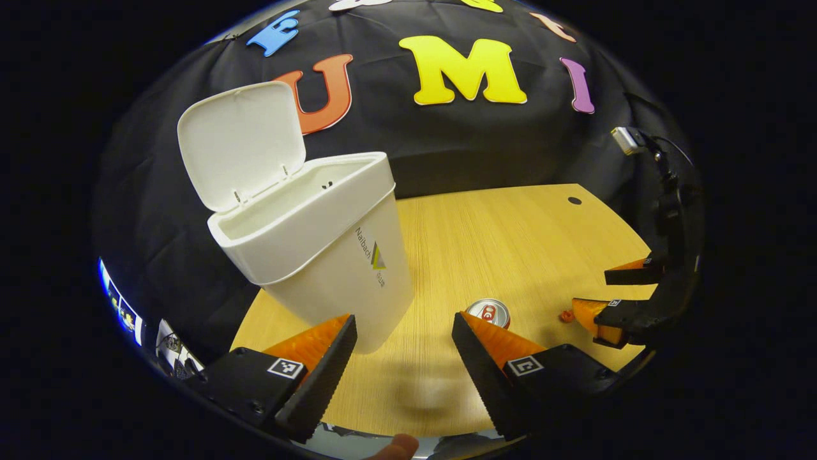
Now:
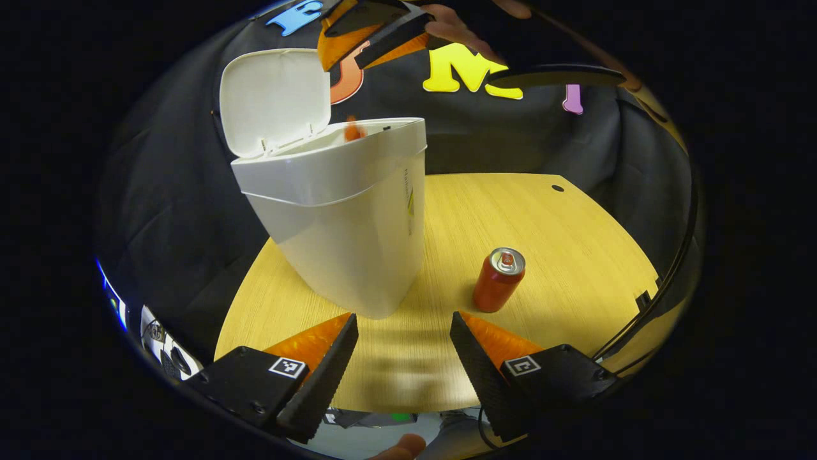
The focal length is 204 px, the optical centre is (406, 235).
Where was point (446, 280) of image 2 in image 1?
[436, 317]
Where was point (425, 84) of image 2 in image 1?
[416, 97]
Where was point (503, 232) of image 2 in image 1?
[506, 260]
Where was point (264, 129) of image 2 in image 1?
[235, 179]
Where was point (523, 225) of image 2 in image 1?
[530, 250]
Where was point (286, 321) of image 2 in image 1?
hidden
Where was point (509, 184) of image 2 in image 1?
[520, 200]
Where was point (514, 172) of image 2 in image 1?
[525, 185]
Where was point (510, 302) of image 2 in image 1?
hidden
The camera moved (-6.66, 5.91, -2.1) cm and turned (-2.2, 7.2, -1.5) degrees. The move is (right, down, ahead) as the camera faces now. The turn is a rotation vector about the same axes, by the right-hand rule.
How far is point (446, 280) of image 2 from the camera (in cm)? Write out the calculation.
Same point in image 1: (436, 317)
Lens distortion: too large to triangulate
Depth by eye ≈ 35.0 cm
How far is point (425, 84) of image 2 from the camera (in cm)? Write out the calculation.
Same point in image 1: (416, 97)
Lens distortion: too large to triangulate
Depth by eye ≈ 43.2 cm
